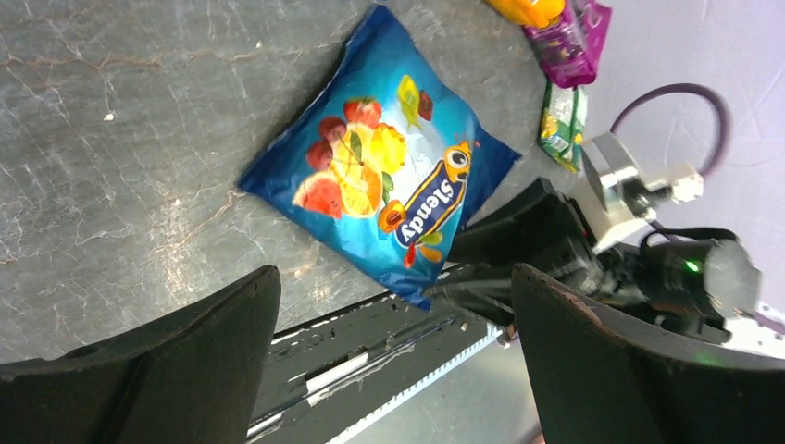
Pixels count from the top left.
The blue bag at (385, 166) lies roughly seventeen centimetres from the fingertips.
